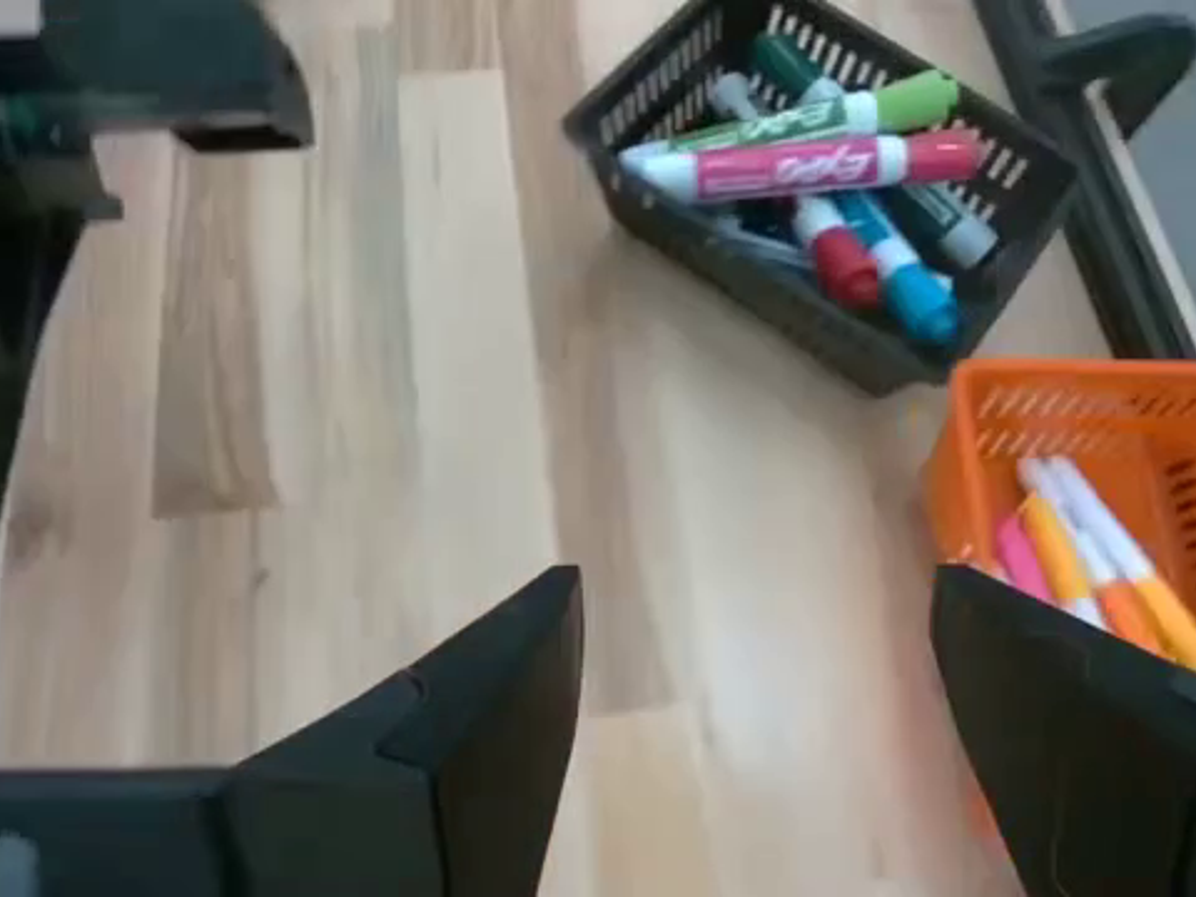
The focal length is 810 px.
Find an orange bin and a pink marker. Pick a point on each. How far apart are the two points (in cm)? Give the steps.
Orange bin: at (1179, 432), depth ≈ 28.2 cm
Pink marker: at (741, 173), depth ≈ 27.8 cm
Difference in the image plane ≈ 17.8 cm
Depth difference = 28.2 - 27.8 = 0.4 cm
Distance = sqrt(difference in the image plane^2 + depth difference^2) = sqrt(17.8^2 + 0.4^2) = 17.8 cm
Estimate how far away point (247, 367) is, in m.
0.287
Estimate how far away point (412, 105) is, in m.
0.333
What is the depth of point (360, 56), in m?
0.340
